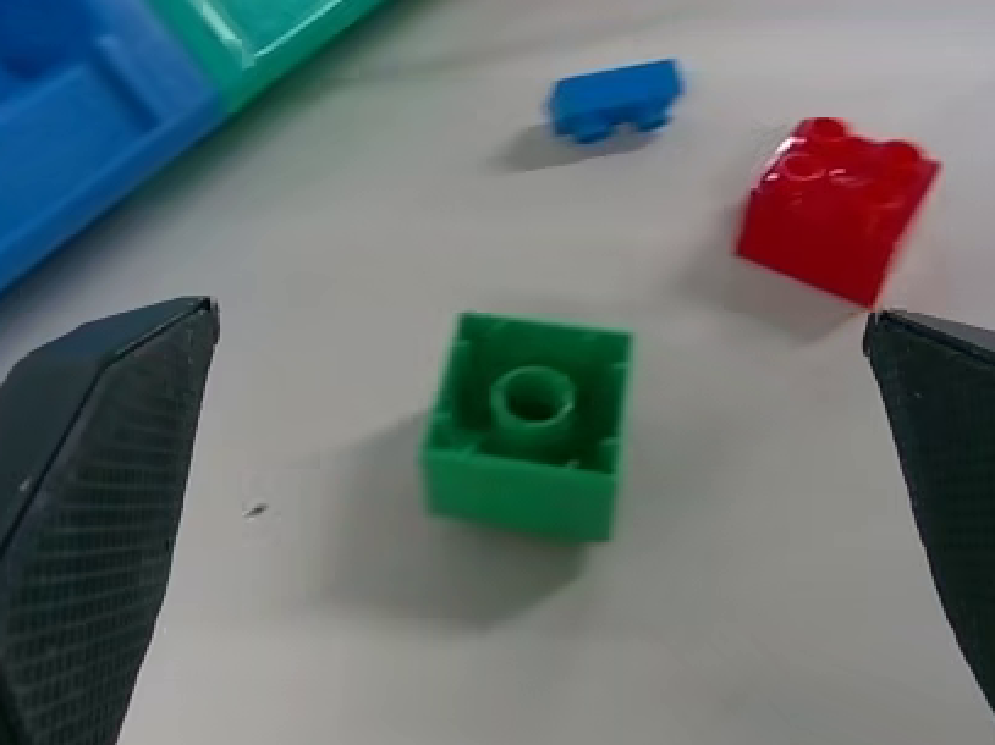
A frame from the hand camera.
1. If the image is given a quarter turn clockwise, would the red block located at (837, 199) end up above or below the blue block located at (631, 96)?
Below.
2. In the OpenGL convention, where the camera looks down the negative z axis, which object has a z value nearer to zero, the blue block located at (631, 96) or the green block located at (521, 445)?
The green block.
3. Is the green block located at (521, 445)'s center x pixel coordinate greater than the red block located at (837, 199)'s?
No.
